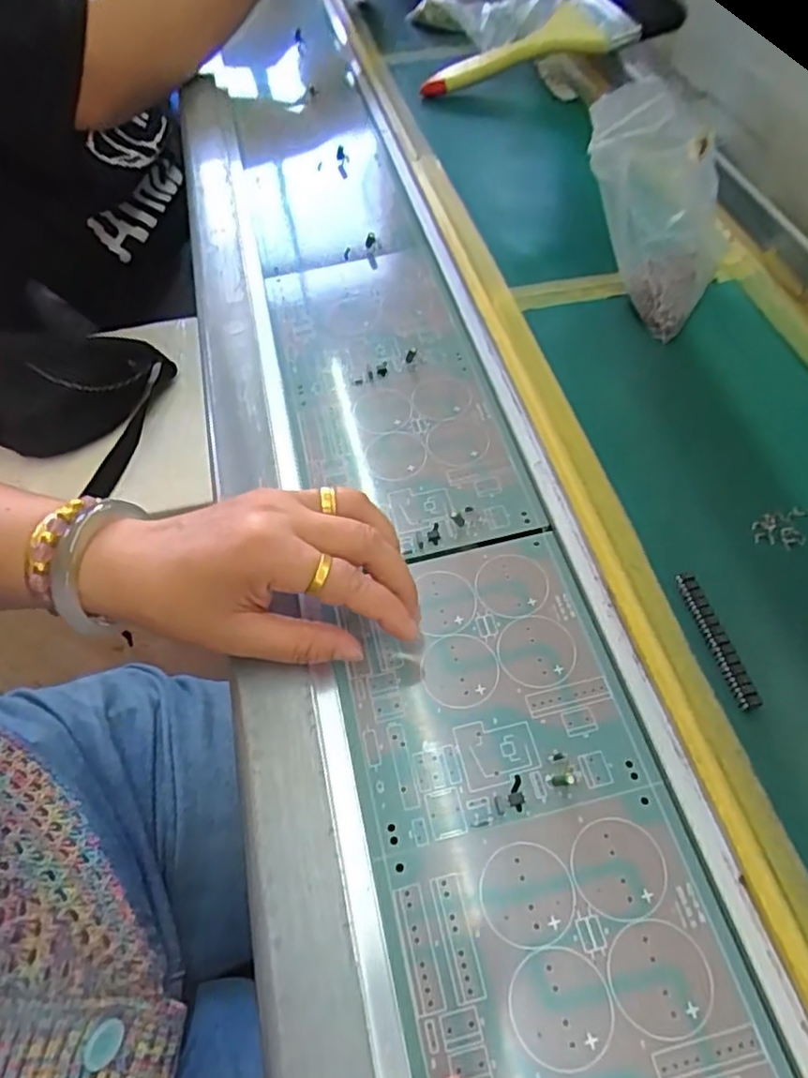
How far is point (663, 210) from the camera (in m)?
0.344
